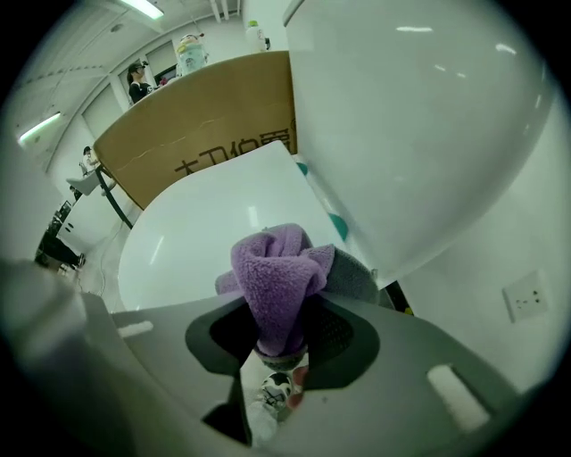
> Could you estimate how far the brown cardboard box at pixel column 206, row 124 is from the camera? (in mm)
Roughly 253 millimetres.
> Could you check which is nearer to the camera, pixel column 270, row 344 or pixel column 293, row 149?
Pixel column 270, row 344.
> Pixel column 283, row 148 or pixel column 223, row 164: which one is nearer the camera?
Pixel column 283, row 148.
